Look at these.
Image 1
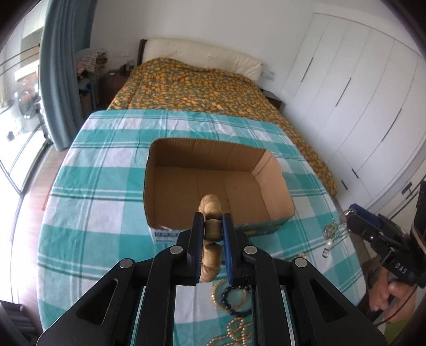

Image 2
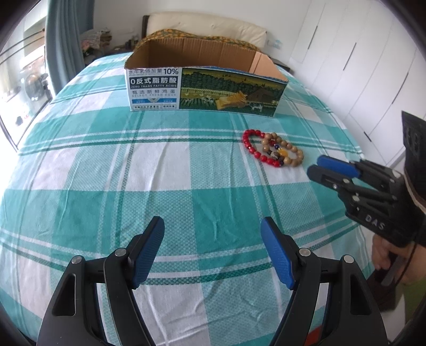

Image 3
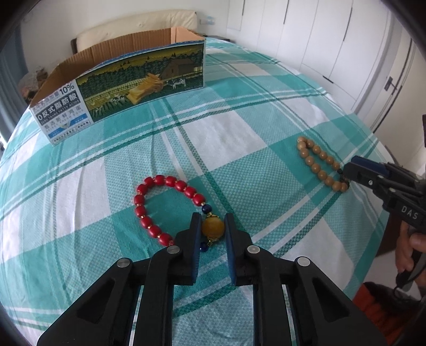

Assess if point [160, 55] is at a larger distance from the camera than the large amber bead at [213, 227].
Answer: yes
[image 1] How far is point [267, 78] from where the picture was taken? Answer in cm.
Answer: 231.5 cm
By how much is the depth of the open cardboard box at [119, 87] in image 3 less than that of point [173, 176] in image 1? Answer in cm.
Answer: 21.7 cm
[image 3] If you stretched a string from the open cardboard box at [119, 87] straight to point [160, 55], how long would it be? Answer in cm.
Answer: 7.0 cm
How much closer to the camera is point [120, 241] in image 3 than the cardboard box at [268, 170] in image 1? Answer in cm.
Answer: 30.2 cm
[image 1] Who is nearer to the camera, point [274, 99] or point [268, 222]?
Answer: point [268, 222]
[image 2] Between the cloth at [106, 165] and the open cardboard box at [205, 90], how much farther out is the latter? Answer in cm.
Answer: 6.0 cm
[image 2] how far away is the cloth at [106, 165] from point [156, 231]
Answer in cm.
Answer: 13.6 cm
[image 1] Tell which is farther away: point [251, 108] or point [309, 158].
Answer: point [251, 108]
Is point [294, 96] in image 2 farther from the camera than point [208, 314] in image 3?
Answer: yes
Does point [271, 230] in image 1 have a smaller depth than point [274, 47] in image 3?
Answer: yes
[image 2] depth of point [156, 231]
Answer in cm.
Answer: 9.9 cm
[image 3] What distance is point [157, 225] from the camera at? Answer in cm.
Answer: 12.4 cm
